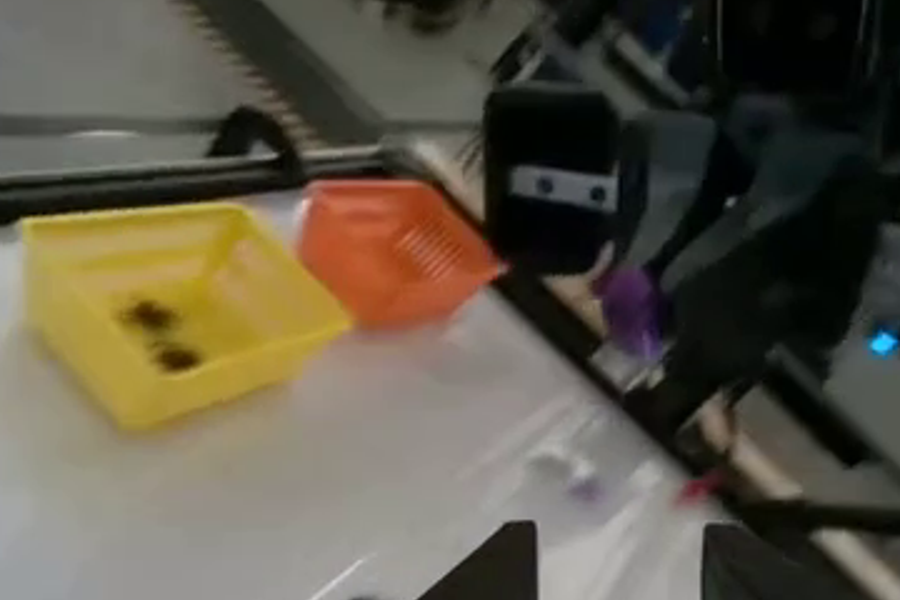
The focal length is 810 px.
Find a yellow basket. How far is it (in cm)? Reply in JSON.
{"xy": [178, 311], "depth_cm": 49.0}
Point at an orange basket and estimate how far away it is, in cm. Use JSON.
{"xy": [396, 236], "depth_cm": 72.0}
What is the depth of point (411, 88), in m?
3.596
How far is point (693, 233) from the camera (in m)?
0.216
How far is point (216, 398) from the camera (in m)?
0.449
